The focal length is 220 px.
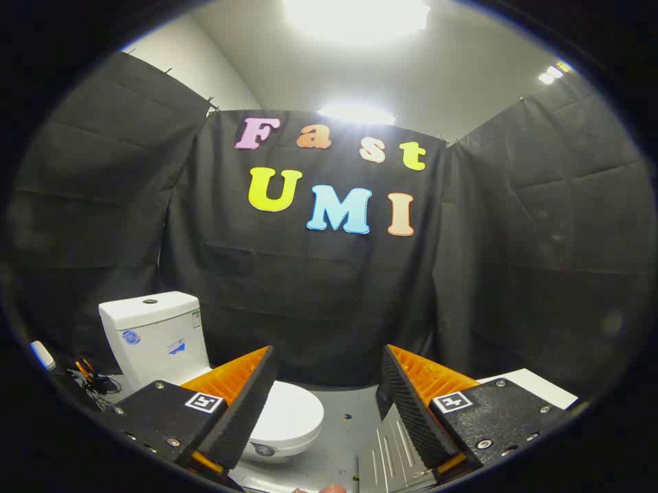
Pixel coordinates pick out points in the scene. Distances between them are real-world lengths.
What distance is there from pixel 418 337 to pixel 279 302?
0.81 metres

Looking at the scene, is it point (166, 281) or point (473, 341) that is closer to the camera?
point (473, 341)

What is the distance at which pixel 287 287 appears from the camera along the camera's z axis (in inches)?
46.88

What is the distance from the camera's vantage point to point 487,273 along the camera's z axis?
81.6 centimetres

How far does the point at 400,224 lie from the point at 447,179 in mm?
506

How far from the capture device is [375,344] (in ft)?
3.75

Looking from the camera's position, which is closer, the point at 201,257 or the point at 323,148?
the point at 201,257

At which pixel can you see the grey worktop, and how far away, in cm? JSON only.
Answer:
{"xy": [347, 418], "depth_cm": 74.6}

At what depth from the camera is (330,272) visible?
47.83 inches

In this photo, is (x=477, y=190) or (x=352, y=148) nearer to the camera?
(x=477, y=190)

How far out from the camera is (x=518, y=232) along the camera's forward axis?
68.8cm

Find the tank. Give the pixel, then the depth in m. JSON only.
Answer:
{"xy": [155, 336], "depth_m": 0.430}

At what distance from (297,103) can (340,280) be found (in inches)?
101.44

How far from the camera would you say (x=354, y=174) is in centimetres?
135.0

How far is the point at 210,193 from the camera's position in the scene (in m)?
1.25

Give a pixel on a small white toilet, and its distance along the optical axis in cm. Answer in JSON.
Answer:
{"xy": [179, 356], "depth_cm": 50.4}

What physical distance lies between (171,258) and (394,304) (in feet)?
4.46

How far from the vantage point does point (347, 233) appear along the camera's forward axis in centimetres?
126.4

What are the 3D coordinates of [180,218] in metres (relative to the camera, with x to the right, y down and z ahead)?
(-0.935, -0.215, 1.185)

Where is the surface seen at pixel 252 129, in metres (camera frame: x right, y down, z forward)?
(-0.571, -0.999, 1.389)
